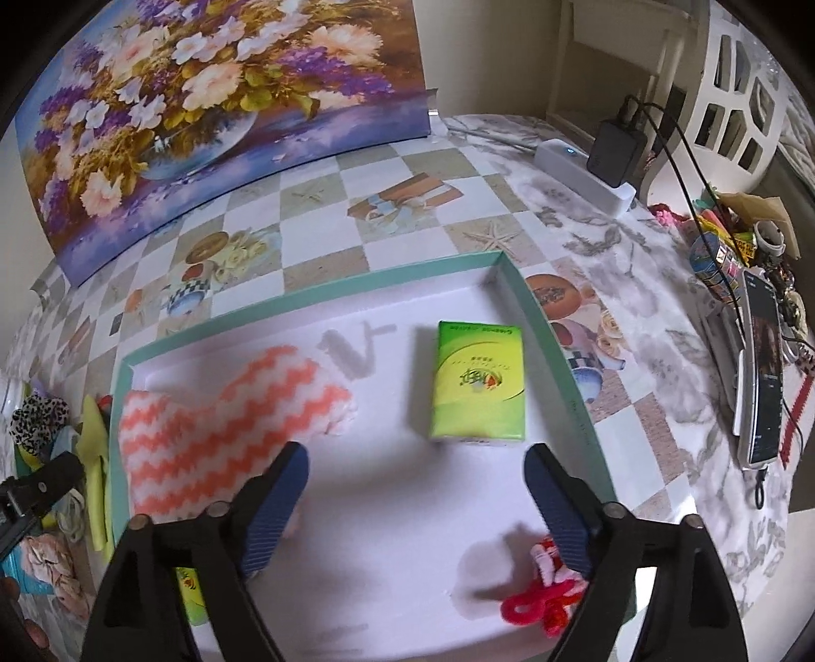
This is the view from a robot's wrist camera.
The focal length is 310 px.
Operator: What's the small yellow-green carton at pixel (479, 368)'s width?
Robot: About 45 mm across.
